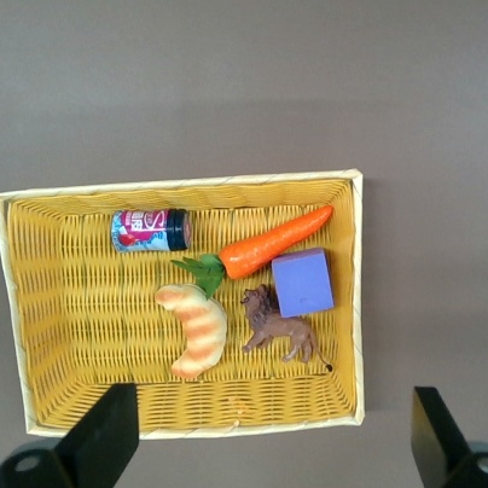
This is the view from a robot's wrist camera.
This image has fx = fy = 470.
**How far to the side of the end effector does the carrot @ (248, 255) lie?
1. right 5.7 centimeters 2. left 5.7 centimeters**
2

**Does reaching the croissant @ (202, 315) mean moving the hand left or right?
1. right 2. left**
2

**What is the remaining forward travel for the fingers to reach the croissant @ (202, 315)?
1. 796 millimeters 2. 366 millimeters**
2

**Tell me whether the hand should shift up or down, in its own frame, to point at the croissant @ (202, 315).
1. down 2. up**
1

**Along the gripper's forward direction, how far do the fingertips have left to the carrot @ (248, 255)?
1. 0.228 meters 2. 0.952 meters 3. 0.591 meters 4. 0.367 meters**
4

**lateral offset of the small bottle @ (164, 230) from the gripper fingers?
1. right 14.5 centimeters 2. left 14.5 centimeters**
2

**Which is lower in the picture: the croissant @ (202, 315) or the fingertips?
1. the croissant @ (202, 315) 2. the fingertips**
2

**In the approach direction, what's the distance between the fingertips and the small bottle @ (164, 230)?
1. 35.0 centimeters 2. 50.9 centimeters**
1

